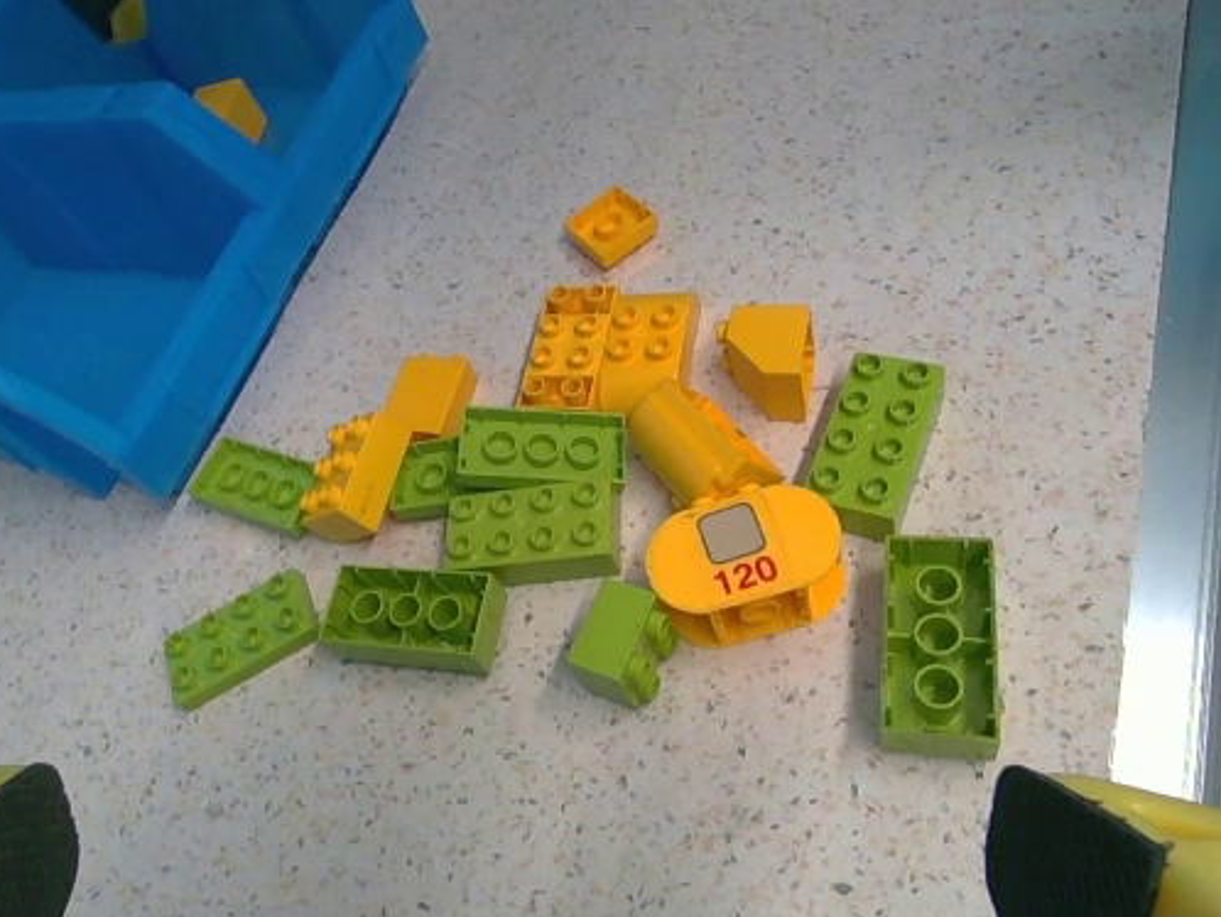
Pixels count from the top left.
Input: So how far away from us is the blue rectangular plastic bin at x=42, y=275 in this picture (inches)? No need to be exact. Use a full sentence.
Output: Seen from the camera, the blue rectangular plastic bin at x=42, y=275 lies at a depth of 23in.
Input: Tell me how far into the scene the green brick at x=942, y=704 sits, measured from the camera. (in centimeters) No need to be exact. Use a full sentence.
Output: The green brick at x=942, y=704 appears at a camera distance of 28cm.
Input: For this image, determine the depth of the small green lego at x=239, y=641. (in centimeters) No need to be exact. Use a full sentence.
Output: Looking through the camera, the small green lego at x=239, y=641 is about 38cm away.
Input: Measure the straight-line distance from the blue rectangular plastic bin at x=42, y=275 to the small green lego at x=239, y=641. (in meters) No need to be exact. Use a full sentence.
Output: The distance from the blue rectangular plastic bin at x=42, y=275 to the small green lego at x=239, y=641 is 0.32m.
